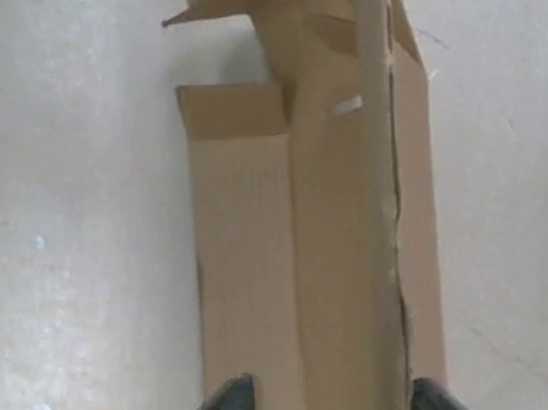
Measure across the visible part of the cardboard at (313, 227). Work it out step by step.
Actual span ≈ 11.1 cm
Edges: (196, 239), (431, 215)
Apparent span = √((431 - 196)² + (239 - 215)²) = 236 px
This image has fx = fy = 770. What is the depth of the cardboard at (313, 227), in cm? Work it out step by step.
Distance = focal length × actual span / apparent span = 770 × 11.1 / 236 = 36.2 cm
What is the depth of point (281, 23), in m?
0.359
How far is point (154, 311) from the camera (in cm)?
36.2
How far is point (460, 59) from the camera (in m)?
0.362
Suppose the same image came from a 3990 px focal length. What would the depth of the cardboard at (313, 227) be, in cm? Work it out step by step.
Distance = focal length × actual span / apparent span = 3990 × 11.1 / 236 = 187.7 cm
